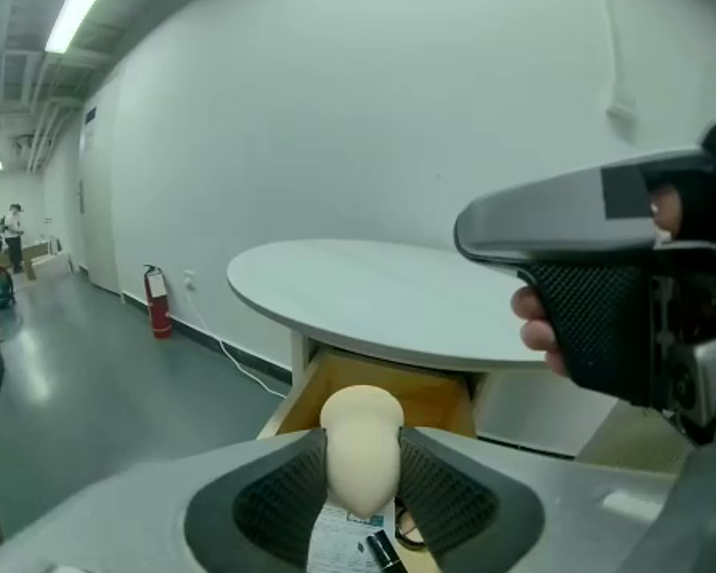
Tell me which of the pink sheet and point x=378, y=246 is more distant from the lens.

No pink sheet in view, so I can't say.

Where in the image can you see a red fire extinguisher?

x=158, y=302

